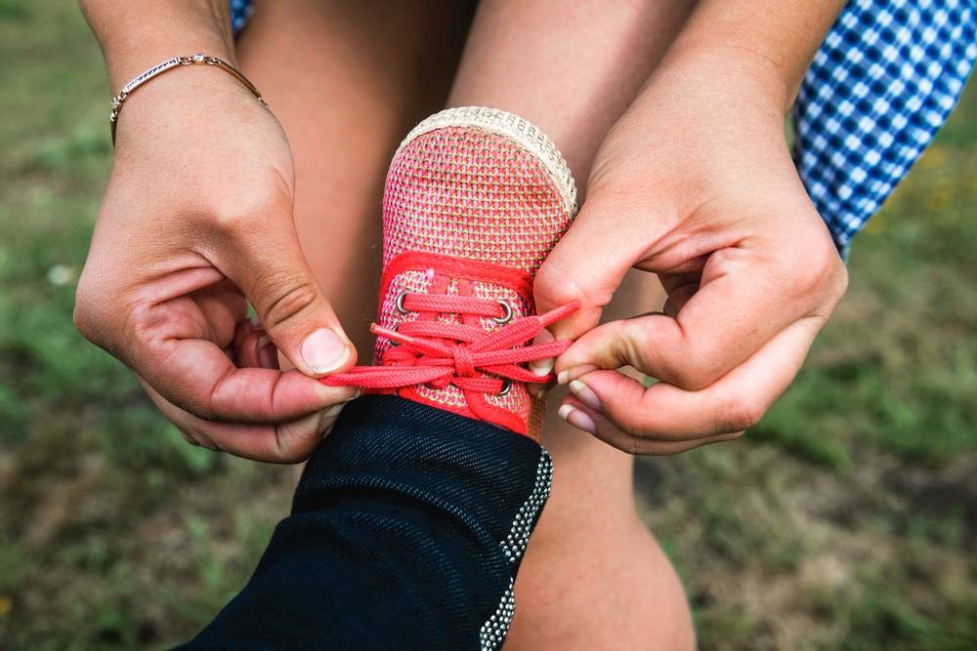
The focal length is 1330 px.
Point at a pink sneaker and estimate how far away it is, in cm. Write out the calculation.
Location: (467, 265)
Endpoints: (452, 409), (485, 110)
Span in pixels = sqrt((485 - 452)^2 + (409 - 110)^2) = 301 px
Actual span: about 11.0 cm
Distance from the camera = focal length * actual span / span in pixels = 1330 * 11.0 / 301 = 48.6 cm
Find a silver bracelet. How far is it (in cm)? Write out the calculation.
Location: (171, 66)
Endpoints: (112, 98), (233, 66)
Span in pixels = sqrt((233 - 112)^2 + (98 - 66)^2) = 125 px
Actual span: about 4.7 cm
Distance from the camera = focal length * actual span / span in pixels = 1330 * 4.7 / 125 = 50.0 cm
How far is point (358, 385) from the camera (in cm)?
47.5
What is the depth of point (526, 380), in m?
0.486
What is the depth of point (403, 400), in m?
0.474
